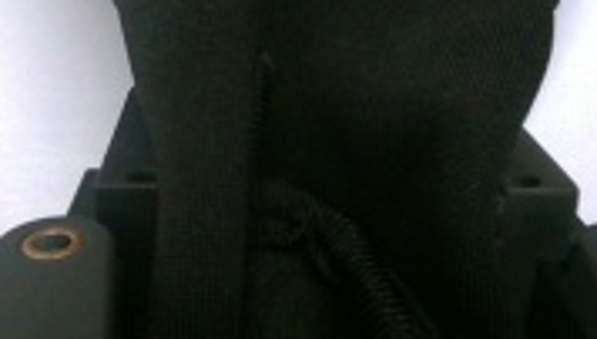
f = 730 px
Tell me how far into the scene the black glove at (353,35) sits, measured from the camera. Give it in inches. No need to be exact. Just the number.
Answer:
4
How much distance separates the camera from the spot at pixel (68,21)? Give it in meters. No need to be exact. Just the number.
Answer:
0.16
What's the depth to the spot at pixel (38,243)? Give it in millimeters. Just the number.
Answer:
77
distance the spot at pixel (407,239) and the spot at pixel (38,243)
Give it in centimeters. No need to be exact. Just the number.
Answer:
4
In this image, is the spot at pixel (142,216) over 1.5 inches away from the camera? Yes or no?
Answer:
yes
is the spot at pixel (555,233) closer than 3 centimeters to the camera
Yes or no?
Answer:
no
